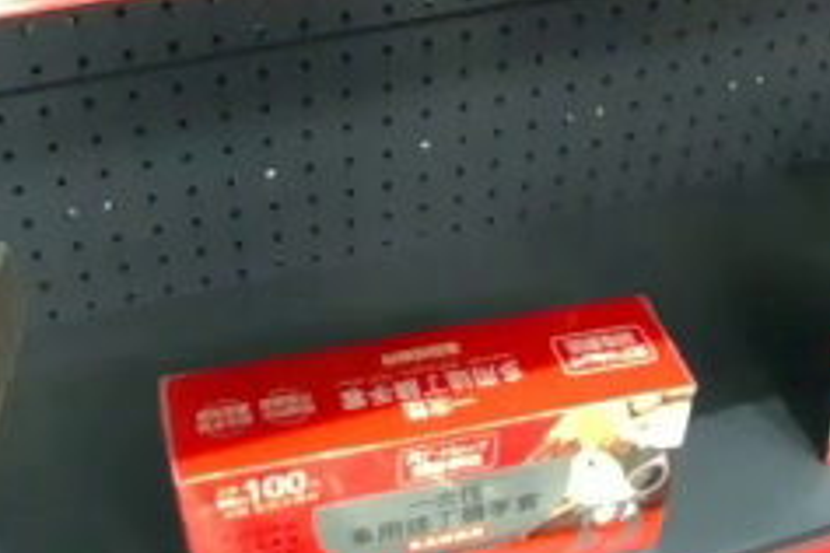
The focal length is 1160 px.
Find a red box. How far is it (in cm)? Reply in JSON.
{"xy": [407, 467], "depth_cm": 51.5}
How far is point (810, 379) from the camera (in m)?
0.695
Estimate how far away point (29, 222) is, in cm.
70.0
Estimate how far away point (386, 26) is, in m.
0.685
